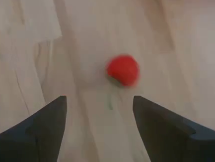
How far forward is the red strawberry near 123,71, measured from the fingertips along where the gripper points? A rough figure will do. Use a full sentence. Along where the gripper points, the separation between its tips and the red strawberry near 123,71 is 8 centimetres.
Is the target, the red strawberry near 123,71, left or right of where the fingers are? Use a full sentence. To line up with the red strawberry near 123,71, the gripper must shift right.
